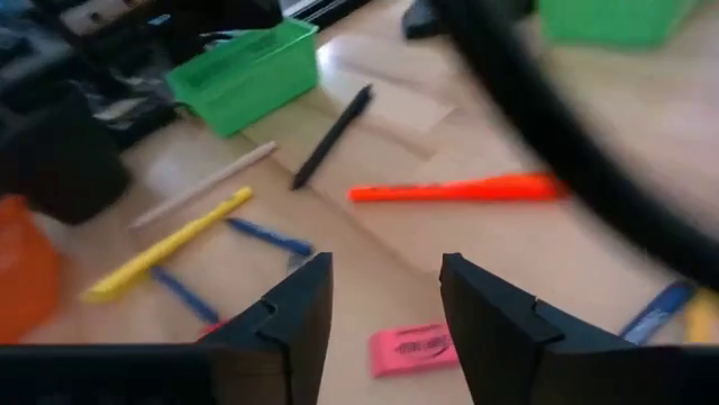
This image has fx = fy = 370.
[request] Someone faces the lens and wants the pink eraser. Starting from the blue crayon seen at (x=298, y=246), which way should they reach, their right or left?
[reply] left
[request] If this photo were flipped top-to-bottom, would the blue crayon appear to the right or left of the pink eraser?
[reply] left
